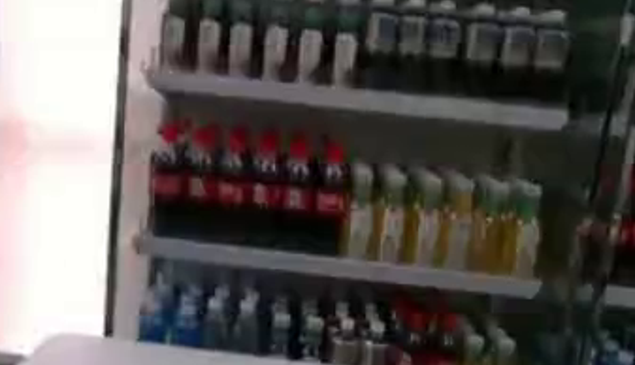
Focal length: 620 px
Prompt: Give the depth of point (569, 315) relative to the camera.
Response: Around 1289 millimetres.

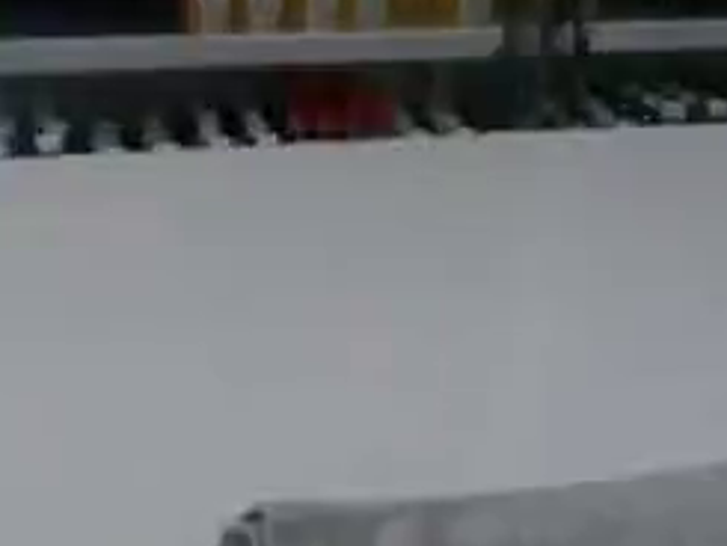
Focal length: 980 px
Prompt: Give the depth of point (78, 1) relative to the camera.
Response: Around 1281 millimetres.

